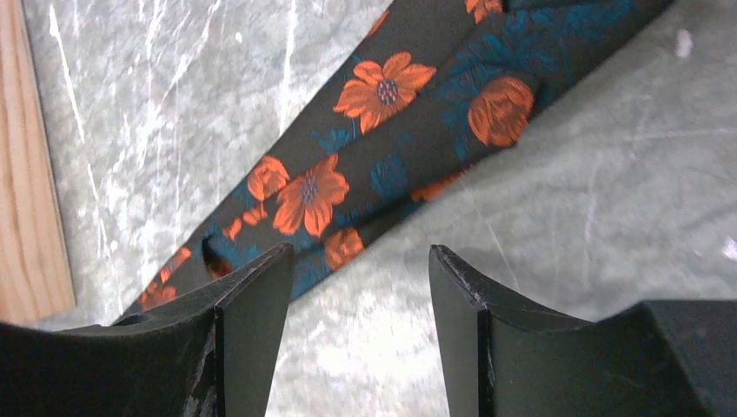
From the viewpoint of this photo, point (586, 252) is 5.4 inches away.
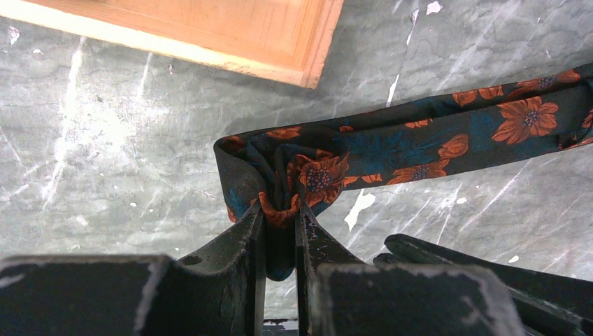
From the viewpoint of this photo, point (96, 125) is 6.4 inches away.
